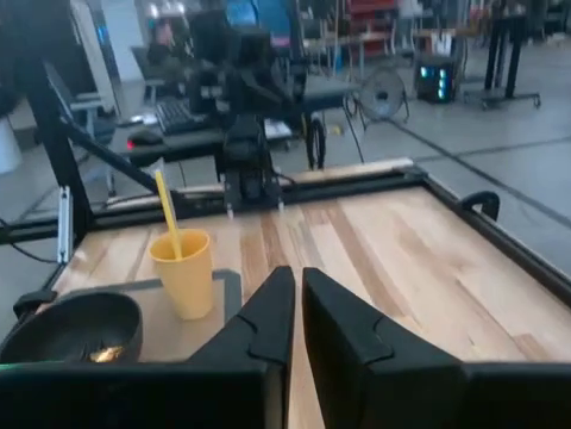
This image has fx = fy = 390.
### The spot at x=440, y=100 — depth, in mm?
About 5365 millimeters.

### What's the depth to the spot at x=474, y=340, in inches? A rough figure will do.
Estimated at 18 inches.

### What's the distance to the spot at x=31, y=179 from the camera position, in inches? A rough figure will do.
About 138 inches.

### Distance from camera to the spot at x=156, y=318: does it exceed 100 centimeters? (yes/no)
No

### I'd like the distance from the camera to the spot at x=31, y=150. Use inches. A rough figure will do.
Looks like 167 inches.

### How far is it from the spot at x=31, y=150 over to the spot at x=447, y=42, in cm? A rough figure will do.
531 centimeters or so.

